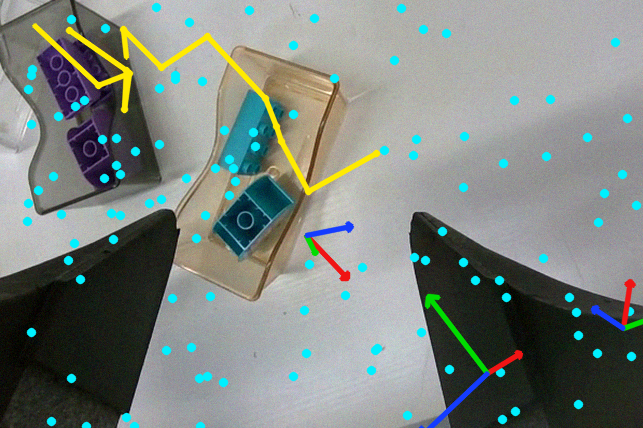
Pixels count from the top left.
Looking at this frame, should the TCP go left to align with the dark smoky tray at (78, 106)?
Yes.
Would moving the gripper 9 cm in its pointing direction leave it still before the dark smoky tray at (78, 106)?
Yes.
